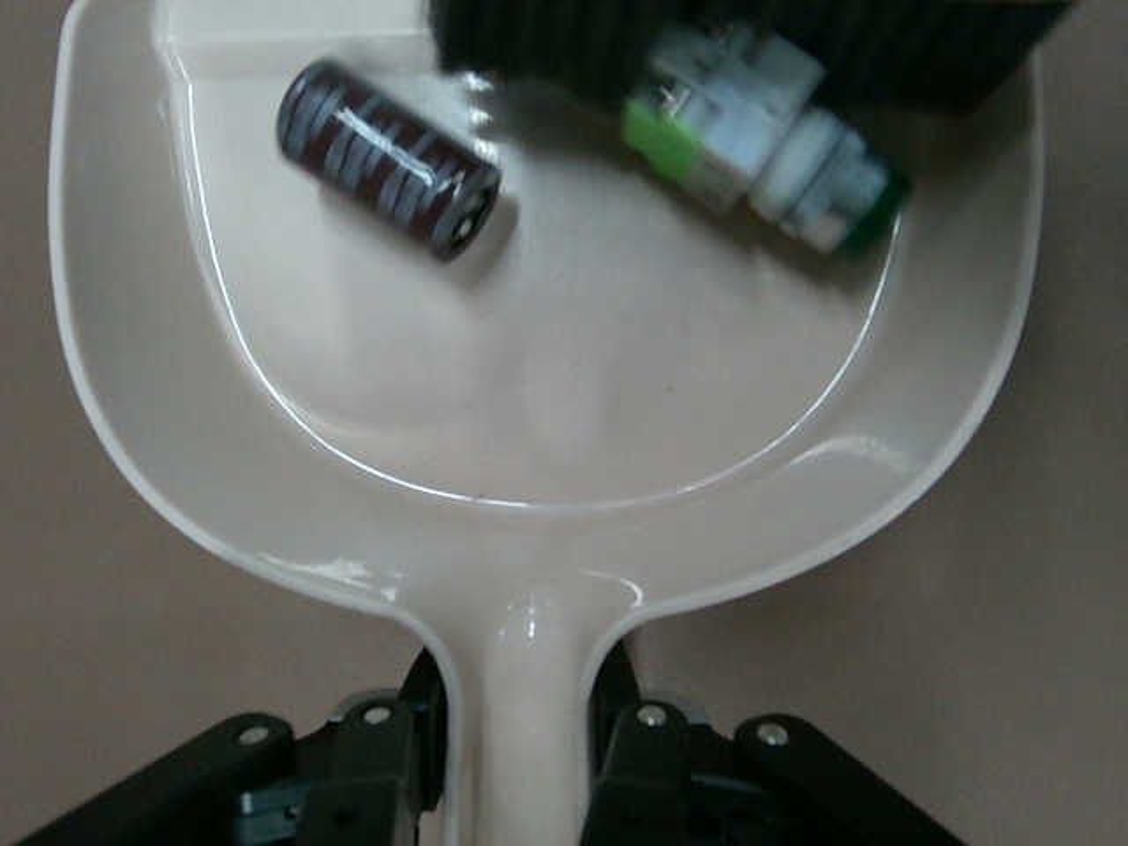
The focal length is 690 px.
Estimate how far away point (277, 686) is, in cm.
21.4
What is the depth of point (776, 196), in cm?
16.8
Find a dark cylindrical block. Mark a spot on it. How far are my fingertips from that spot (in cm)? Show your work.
Where the fingertips would meet: at (526, 688), depth ≈ 16.4 cm
Dark cylindrical block: at (342, 131), depth ≈ 17.5 cm
Forward = object depth − fingertip depth = 17.5 − 16.4 = 1.1 cm
Right of the fingertips ≈ -4.8 cm
Down from the fingertips ≈ -13.9 cm
Straight-line distance = √(forward² + right² + down²) = √(1.1² + (-4.8)² + (-13.9)²) = 14.7 cm
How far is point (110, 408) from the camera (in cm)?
14.6
